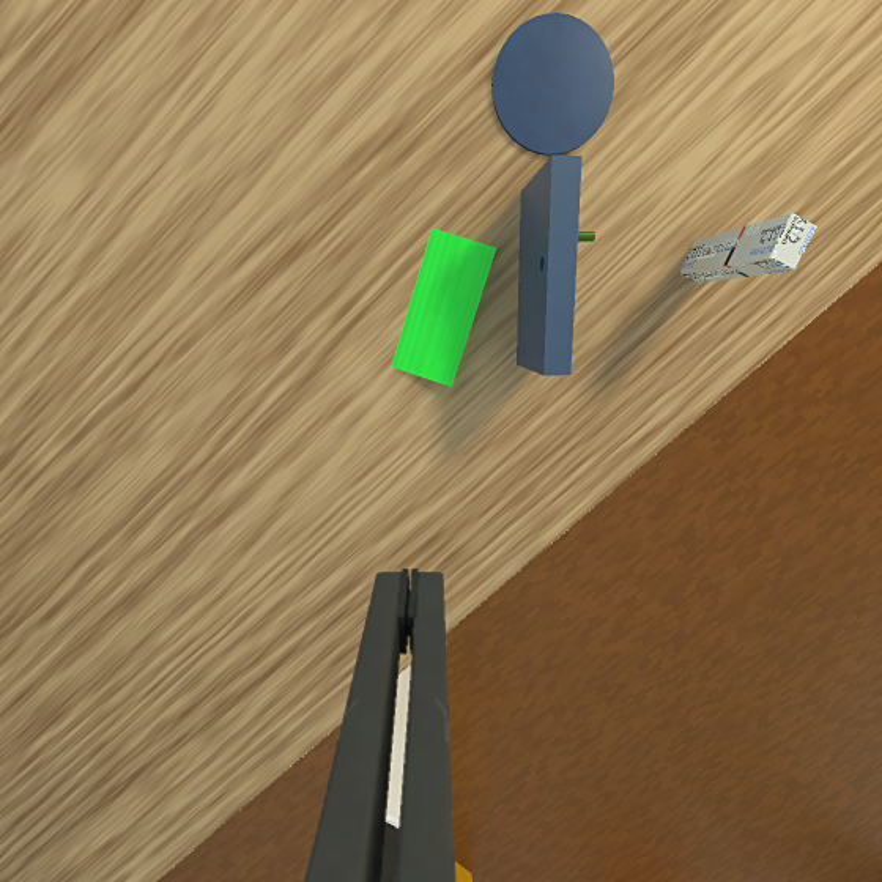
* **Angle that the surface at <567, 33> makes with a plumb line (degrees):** 90
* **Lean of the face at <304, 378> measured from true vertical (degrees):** 90
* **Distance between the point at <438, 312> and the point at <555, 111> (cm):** 19.2
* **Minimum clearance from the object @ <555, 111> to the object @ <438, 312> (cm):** 8.5
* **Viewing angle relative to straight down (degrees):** 14
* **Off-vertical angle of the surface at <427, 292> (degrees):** 77
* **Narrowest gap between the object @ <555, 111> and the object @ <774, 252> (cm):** 13.1
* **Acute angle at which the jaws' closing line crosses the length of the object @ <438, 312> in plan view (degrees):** 72
